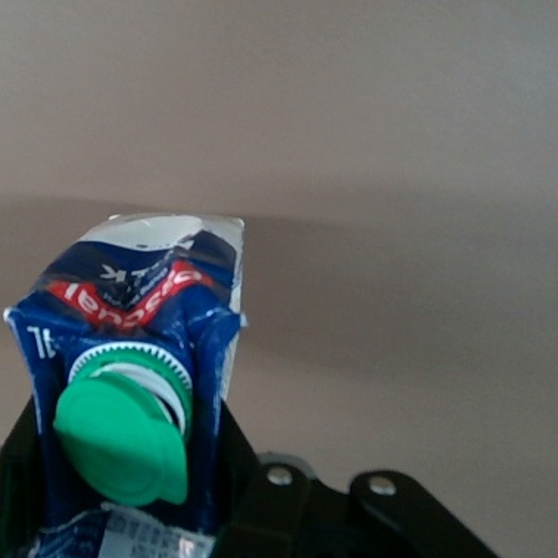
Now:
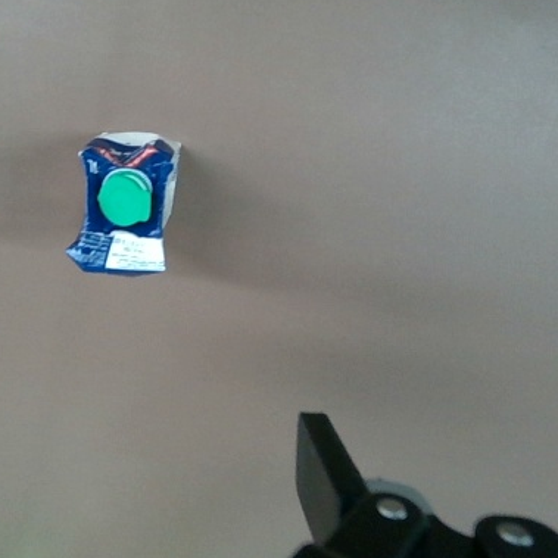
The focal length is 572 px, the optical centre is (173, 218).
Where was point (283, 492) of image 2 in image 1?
out of view
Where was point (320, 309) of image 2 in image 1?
[507, 482]
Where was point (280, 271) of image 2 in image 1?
[450, 438]
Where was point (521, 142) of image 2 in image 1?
out of view
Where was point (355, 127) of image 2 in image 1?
[550, 241]
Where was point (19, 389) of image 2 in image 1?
out of view
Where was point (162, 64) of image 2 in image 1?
[270, 184]
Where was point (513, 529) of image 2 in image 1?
on the gripper
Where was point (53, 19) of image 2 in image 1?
[110, 139]
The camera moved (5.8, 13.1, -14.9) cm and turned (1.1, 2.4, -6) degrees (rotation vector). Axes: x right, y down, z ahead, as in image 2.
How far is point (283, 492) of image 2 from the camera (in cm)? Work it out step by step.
In image 1: out of view, so can't triangulate
Depth by eye ≈ 60.1 cm
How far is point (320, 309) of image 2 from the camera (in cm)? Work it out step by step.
In image 1: (507, 482)
Lens distortion: small
With the camera's turn undone = (507, 482) rotated by (-1.1, -2.4, 6) degrees = (449, 521)
Disparity in y = 521 - 309 = 212 px
Pixels from centre = 521 - 218 = 303 px
Depth = (focal length * move down - pixels from centre * move ahead) / disparity = (572 * 13.1 - 303 * (-14.9)) / 212 = (7493.2 - (-4514.7)) / 212 = 12007.9 / 212 = 56.6 cm
